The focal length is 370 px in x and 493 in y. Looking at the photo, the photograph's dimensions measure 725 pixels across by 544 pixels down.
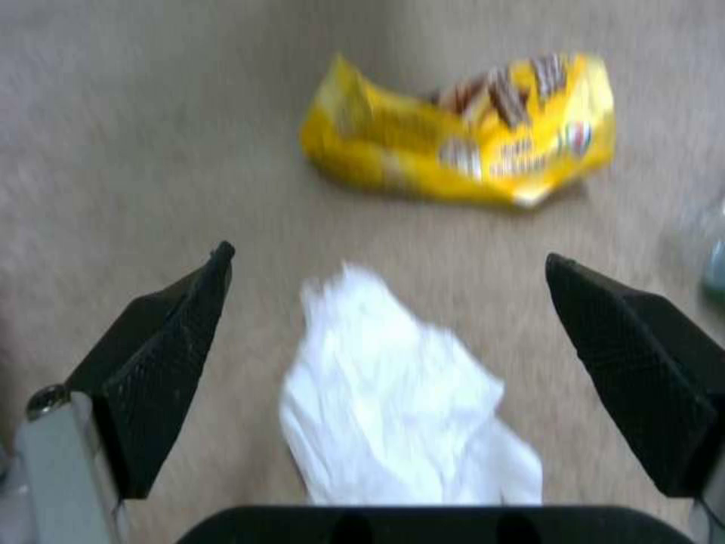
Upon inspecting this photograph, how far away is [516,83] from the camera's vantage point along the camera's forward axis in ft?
0.774

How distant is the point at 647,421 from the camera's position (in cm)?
8.0

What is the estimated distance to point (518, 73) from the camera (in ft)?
0.775

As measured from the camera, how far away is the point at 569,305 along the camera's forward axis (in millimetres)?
108

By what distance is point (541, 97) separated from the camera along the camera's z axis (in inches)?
9.18

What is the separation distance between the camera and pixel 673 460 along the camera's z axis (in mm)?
73

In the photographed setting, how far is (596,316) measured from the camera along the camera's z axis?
96 millimetres
